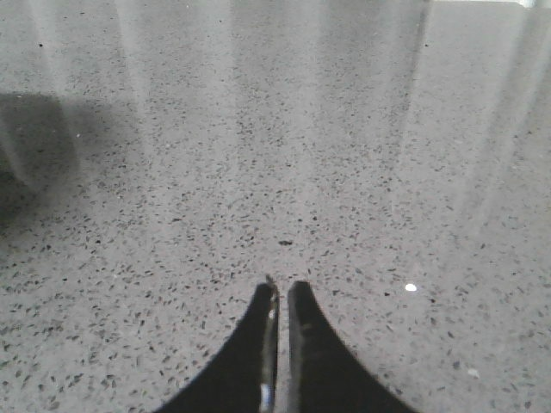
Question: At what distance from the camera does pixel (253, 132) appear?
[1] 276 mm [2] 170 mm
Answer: 1

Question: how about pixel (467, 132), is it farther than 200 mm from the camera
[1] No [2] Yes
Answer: 2

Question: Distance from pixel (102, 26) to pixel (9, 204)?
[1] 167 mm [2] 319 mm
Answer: 2

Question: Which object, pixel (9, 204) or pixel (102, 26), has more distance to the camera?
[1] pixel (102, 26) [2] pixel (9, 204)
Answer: 1

